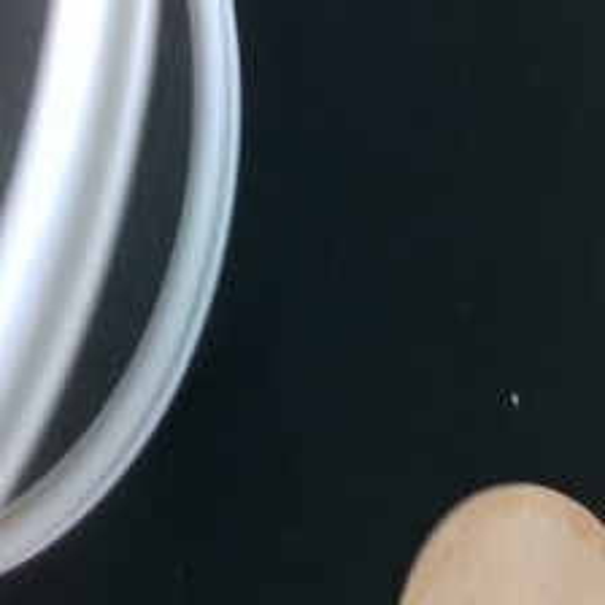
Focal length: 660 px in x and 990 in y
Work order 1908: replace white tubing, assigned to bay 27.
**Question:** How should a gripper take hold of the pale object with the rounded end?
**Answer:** Gently, by its opposite sides

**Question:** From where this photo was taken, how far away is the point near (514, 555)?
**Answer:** About 31.0 centimetres.

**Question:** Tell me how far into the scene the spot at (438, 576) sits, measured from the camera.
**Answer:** About 31.0 centimetres.

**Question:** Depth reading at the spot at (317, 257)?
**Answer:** About 31.7 centimetres.

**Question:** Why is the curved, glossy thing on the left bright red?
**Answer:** It isn't red; it's white

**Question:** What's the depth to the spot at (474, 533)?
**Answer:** About 31.0 centimetres.

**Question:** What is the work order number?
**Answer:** 1908

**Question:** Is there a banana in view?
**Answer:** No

